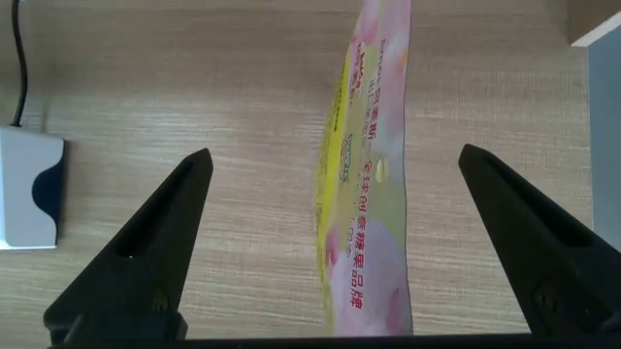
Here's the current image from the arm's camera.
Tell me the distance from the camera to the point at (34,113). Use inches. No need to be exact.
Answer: 13
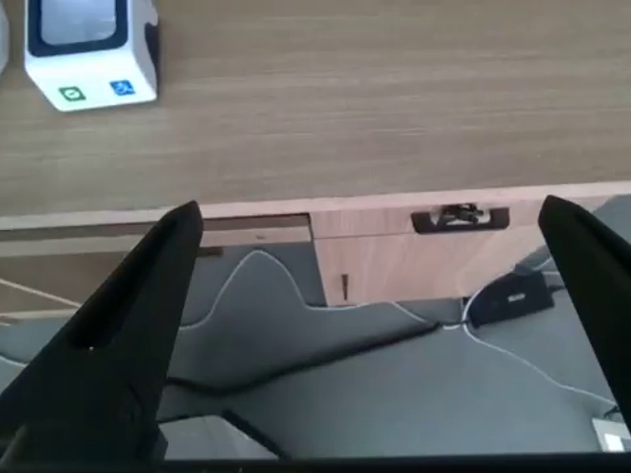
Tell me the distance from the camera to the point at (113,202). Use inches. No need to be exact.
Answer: 15
